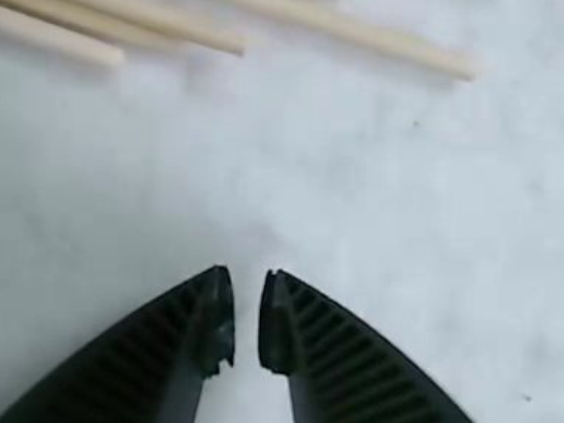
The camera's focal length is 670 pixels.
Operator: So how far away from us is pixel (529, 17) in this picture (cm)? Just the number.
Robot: 15.9
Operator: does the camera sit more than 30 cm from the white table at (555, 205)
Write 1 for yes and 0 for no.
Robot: 0
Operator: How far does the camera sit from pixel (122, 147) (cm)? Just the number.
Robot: 14.5
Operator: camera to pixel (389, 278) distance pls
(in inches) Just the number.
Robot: 6.0
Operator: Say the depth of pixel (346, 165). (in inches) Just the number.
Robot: 6.0
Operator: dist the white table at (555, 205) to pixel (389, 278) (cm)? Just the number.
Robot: 4.4
